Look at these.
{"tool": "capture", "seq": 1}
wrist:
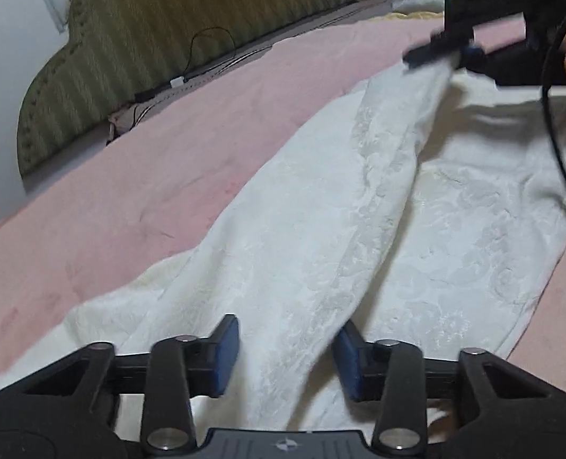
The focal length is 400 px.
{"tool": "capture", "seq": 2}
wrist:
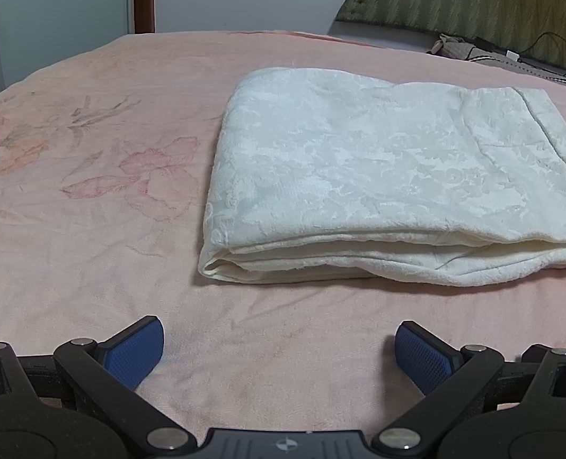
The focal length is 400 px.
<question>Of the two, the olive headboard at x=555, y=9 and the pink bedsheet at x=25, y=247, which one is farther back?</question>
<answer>the olive headboard</answer>
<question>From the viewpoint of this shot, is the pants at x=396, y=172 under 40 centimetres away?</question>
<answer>yep</answer>
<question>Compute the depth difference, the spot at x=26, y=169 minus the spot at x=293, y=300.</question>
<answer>6.6 centimetres</answer>
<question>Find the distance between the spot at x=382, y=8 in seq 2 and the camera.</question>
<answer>123.2 centimetres</answer>
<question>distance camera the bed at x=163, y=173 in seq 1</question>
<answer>36.5 centimetres</answer>
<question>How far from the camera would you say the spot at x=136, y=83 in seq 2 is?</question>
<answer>37.0 centimetres</answer>
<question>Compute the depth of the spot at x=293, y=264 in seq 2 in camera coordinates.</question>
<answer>15.3 centimetres</answer>
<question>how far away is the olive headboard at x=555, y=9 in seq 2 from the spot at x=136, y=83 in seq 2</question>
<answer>158.1 centimetres</answer>
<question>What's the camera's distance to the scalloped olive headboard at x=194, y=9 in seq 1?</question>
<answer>138.0 centimetres</answer>
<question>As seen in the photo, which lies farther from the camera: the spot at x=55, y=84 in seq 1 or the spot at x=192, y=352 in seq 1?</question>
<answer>the spot at x=55, y=84 in seq 1</answer>
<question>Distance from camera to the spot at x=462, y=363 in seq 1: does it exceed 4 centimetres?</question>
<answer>yep</answer>
